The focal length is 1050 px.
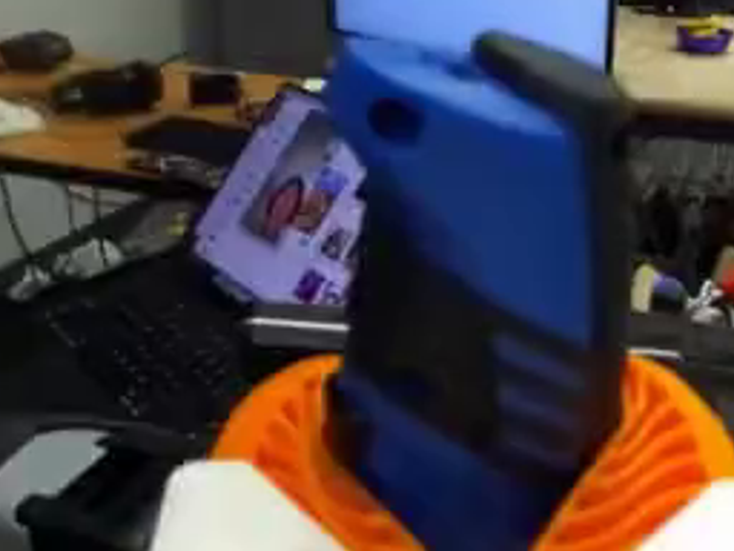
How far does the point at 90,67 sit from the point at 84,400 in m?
1.476

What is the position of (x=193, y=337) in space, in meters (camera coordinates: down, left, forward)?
(0.052, 0.145, 0.896)

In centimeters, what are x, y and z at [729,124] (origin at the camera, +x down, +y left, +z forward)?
(-35.8, -86.0, 243.7)

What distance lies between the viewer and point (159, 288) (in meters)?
0.979

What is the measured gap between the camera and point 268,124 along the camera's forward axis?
1.005 m

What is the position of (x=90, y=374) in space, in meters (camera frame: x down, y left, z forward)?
(0.079, 0.217, 0.848)

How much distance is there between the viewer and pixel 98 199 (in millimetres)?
3156

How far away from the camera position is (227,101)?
190.9 cm

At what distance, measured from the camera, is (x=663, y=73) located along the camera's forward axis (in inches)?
107.46

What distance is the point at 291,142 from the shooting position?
0.969 meters

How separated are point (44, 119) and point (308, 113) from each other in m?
0.947

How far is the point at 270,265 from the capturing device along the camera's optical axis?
913 mm

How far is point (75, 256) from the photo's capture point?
2978 millimetres

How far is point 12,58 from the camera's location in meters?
2.113

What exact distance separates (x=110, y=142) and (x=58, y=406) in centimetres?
92.2

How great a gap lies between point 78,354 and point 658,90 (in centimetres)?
201.9
